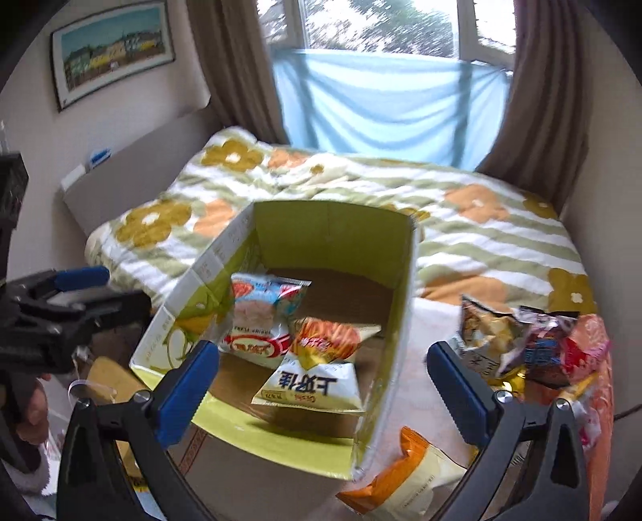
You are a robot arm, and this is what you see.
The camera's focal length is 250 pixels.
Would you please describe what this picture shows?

An open box holding snack bags sits in front of a bed by a window, with more snack bags nearby and robotic grippers on either side.

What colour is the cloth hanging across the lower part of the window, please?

The cloth is light blue.

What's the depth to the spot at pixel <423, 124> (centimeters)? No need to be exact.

105

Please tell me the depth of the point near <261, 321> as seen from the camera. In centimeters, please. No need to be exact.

27

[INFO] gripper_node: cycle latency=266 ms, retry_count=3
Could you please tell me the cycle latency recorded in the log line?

266 ms

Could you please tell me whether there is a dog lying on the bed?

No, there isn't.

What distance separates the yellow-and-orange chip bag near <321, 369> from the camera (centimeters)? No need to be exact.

22

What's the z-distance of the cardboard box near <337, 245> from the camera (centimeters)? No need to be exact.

35

